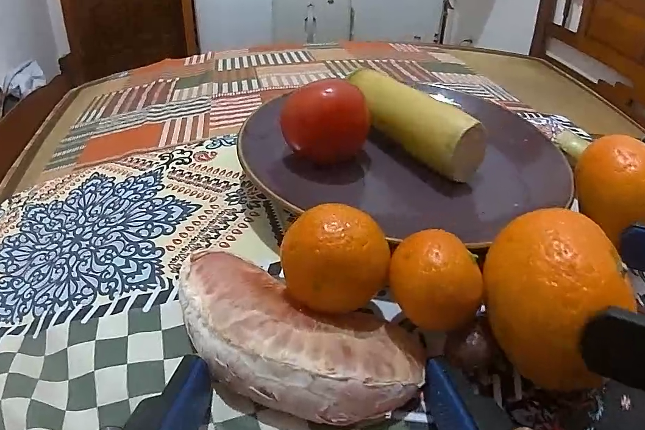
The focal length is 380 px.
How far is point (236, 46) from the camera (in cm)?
175.6
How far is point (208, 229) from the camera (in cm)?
18.1
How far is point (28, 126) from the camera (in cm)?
68.0
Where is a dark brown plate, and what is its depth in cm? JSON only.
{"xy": [523, 174], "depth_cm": 19.3}
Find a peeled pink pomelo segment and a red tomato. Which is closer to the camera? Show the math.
Peeled pink pomelo segment: pixel (353, 367), depth ≈ 10.3 cm
Red tomato: pixel (323, 116), depth ≈ 17.2 cm
Depths: 10.3 < 17.2
Closer to the camera: peeled pink pomelo segment
